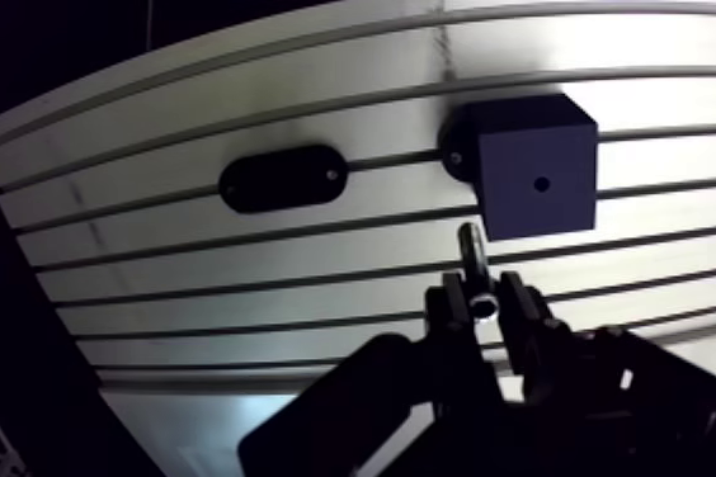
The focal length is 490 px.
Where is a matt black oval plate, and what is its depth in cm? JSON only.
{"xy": [292, 178], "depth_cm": 35.3}
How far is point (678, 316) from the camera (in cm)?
43.8
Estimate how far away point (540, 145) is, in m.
0.28
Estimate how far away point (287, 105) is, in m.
0.34
